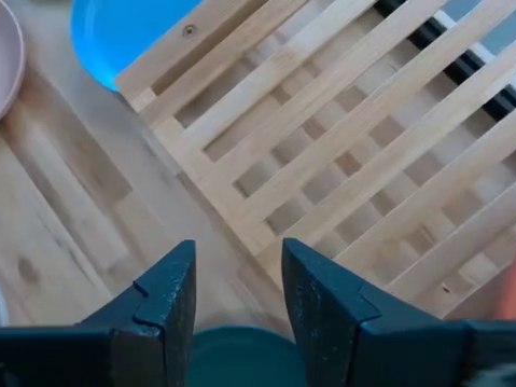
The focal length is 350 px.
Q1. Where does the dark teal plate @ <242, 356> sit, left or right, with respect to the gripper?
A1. Right

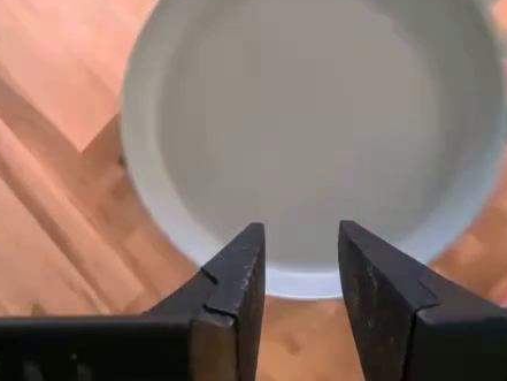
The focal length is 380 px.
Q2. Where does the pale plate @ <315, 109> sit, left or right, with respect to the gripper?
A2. Right

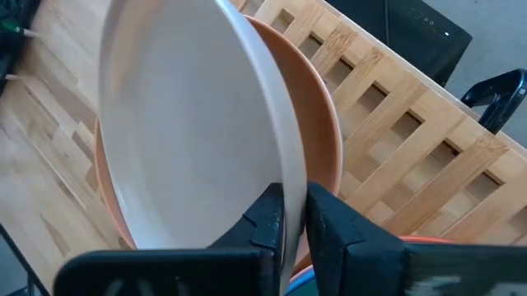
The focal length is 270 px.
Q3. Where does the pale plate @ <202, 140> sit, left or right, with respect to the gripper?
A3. Left

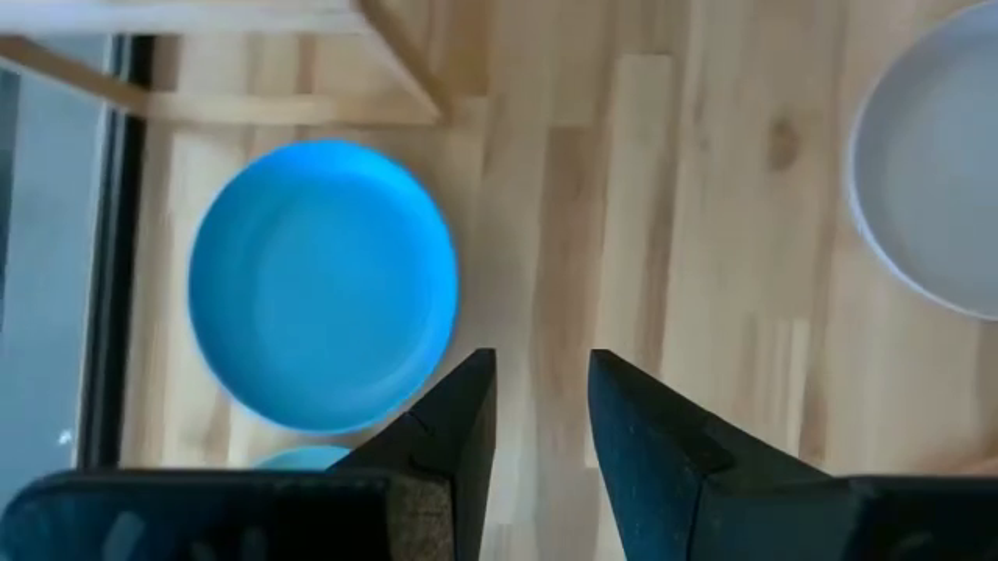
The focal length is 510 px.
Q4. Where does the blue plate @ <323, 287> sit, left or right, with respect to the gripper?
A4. Left

